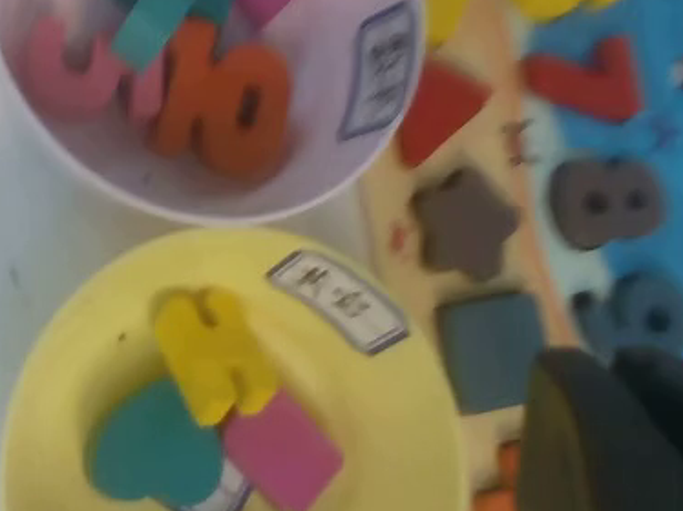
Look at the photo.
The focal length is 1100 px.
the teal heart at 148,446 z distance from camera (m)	0.296
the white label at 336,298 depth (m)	0.300
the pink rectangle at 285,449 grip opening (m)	0.029
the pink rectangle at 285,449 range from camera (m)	0.309
